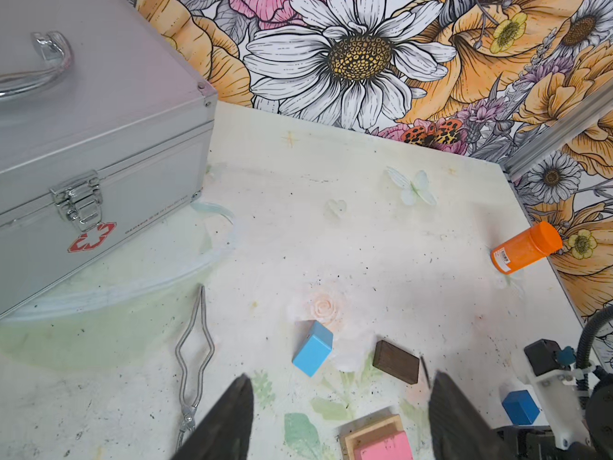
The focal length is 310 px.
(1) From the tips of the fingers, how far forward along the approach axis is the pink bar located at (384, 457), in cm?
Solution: 12.2
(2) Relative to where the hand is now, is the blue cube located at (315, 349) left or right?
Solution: left
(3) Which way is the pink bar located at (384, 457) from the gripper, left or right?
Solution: right
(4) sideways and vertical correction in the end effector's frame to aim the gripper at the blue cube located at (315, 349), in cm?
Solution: left by 2.8, down by 19.6
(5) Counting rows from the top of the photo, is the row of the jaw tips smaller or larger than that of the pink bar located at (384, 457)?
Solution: smaller
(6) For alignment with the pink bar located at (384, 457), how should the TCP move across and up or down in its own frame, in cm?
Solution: right by 4.4, down by 26.5
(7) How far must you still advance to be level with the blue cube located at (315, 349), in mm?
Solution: 192
